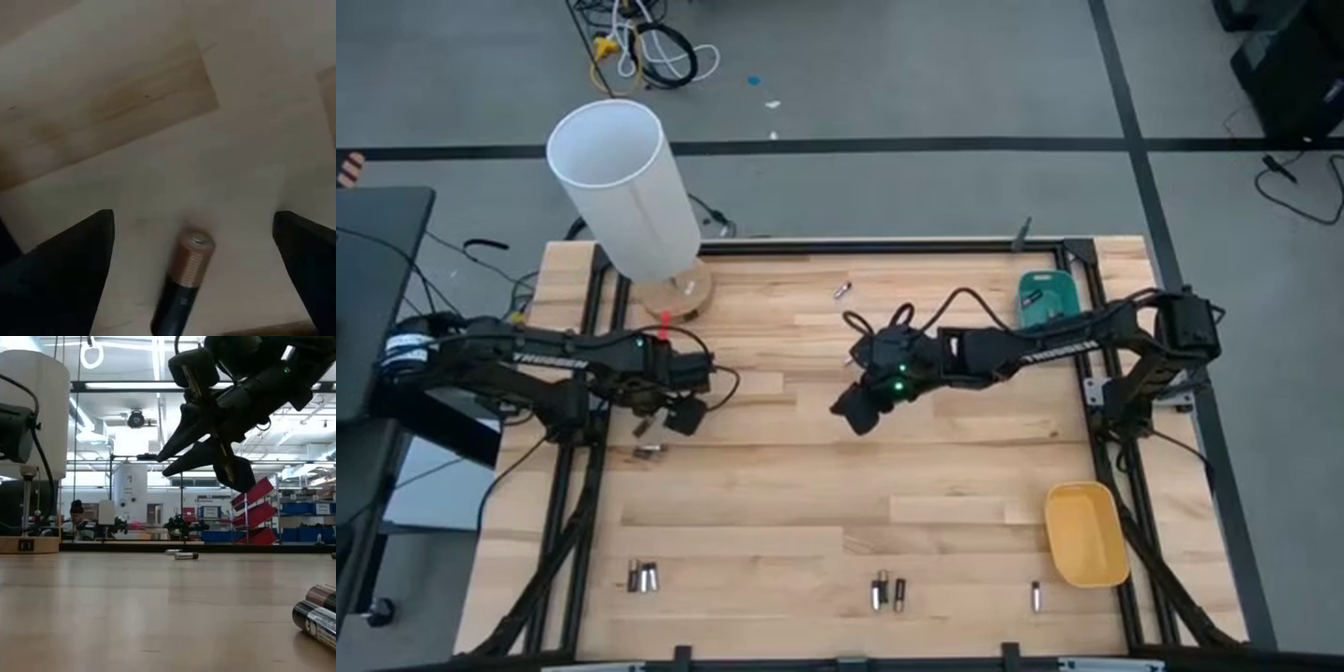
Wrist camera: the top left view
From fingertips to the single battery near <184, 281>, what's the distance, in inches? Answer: approx. 1.0 inches
